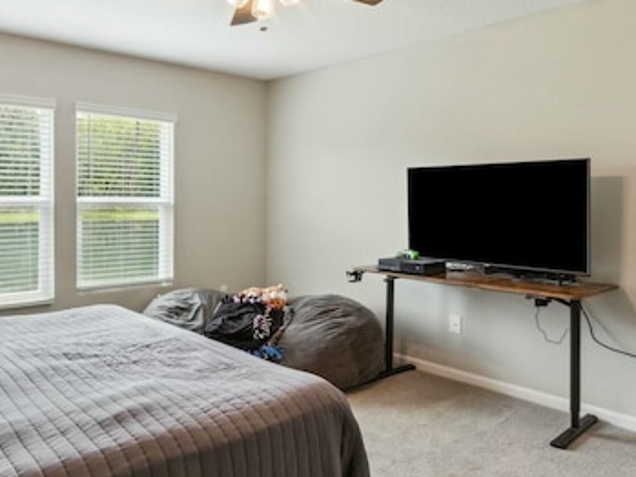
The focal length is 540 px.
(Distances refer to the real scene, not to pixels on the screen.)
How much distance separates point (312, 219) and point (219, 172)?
0.96 m

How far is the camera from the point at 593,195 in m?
3.49

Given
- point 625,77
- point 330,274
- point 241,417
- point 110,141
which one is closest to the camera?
point 241,417

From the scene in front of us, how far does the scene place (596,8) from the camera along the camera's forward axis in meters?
3.40

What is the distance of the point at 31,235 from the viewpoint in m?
3.68

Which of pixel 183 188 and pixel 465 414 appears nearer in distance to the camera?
pixel 465 414

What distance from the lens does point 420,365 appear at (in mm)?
4320

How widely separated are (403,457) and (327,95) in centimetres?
301

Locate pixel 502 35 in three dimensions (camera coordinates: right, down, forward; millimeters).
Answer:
(1183, -1359, 3762)

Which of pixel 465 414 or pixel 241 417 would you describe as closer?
pixel 241 417

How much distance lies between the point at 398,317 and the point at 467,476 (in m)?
1.76

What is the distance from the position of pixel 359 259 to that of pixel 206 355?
2547 millimetres

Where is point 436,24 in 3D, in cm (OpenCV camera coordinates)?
(76, -144, 371)

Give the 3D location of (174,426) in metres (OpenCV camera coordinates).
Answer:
(-0.42, 0.54, 1.53)

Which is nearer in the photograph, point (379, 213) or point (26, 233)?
point (26, 233)

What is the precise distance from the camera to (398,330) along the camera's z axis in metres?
4.45

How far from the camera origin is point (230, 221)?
5.03 m

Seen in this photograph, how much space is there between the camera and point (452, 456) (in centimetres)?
295

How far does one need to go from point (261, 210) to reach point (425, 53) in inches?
83.2

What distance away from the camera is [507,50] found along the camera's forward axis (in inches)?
148

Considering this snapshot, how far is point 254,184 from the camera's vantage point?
5.22 metres

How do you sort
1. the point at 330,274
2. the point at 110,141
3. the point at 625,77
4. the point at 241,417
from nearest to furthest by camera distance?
1. the point at 241,417
2. the point at 625,77
3. the point at 110,141
4. the point at 330,274

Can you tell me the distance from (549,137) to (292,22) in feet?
5.83
